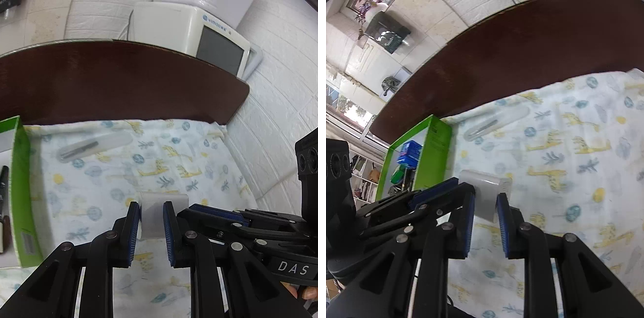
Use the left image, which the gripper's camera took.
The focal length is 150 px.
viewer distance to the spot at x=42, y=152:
7.6 in
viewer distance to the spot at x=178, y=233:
3.2 in
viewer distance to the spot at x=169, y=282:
6.1 in
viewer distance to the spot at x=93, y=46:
5.3 in
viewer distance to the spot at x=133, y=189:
8.8 in
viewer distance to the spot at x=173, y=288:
5.9 in
